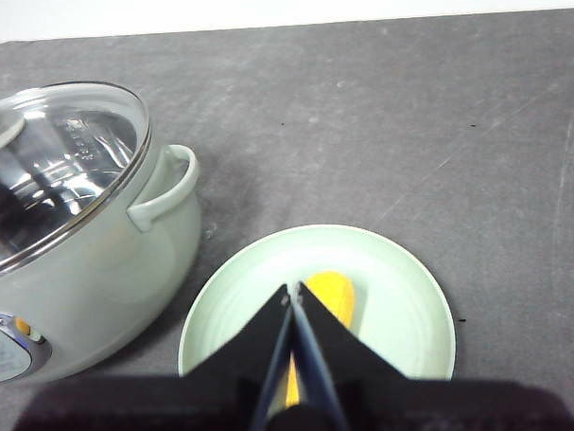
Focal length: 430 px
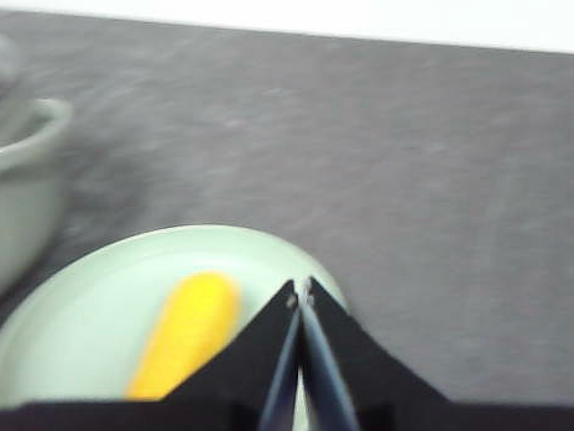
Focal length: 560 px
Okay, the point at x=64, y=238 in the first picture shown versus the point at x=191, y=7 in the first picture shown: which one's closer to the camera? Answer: the point at x=64, y=238 in the first picture shown
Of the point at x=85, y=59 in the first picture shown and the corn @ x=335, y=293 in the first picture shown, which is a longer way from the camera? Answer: the point at x=85, y=59 in the first picture shown
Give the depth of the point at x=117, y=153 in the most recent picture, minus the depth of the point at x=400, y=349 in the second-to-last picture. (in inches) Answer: 9.1 inches
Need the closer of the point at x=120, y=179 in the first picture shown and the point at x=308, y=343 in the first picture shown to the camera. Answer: the point at x=308, y=343 in the first picture shown
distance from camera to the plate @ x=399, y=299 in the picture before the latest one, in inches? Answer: 13.3 inches
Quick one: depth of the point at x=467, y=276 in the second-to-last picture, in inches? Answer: 13.7 inches
